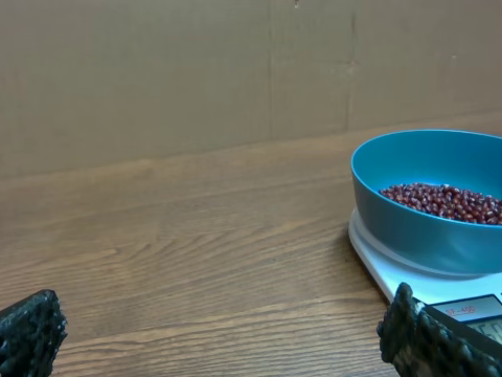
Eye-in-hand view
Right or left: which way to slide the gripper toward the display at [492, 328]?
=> It's right for the display at [492, 328].
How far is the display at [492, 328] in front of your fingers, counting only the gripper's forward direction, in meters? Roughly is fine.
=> 0.11 m in the pointing direction.
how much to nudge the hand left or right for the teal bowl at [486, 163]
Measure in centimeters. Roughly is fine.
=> 25 cm to the right, more or less.
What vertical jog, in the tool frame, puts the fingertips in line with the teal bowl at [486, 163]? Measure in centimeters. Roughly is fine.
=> Move the gripper 5 cm down.
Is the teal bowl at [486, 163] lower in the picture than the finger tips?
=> No.
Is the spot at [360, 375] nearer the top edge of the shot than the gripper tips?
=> No.
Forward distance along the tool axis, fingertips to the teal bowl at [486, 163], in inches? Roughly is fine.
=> Around 9 in to go.
